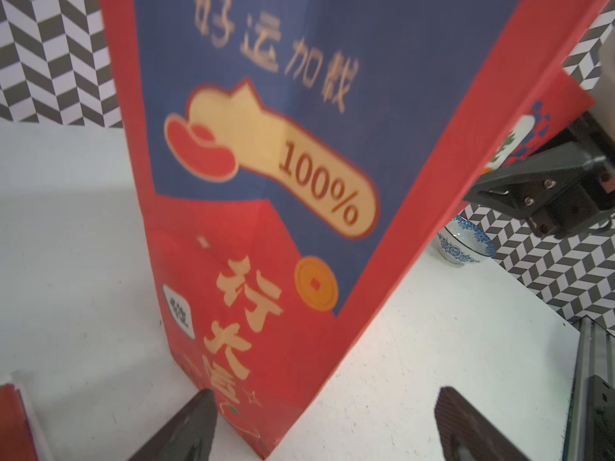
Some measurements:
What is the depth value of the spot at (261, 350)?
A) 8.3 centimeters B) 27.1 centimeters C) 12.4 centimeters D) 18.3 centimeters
C) 12.4 centimeters
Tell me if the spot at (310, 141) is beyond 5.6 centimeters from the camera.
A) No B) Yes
B) Yes
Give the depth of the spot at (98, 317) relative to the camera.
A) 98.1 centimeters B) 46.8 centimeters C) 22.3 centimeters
C) 22.3 centimeters
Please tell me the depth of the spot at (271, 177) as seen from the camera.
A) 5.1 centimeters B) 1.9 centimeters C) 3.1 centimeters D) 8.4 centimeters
D) 8.4 centimeters
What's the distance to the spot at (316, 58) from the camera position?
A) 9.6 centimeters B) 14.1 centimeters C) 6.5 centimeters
C) 6.5 centimeters
